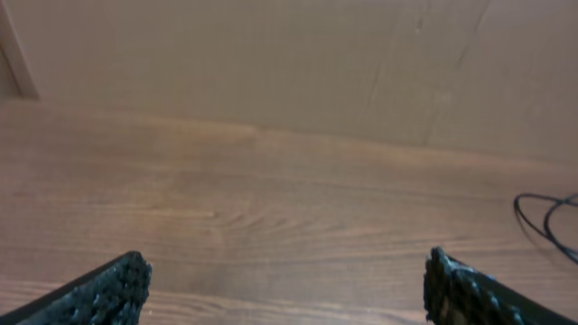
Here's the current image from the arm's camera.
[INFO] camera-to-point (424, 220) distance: 45.0 centimetres
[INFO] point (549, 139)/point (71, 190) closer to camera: point (71, 190)
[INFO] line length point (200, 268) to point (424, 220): 33.0 centimetres
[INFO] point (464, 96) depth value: 57.6 centimetres
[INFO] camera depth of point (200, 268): 34.5 centimetres
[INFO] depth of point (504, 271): 39.1 centimetres
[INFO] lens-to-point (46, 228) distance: 36.4 centimetres
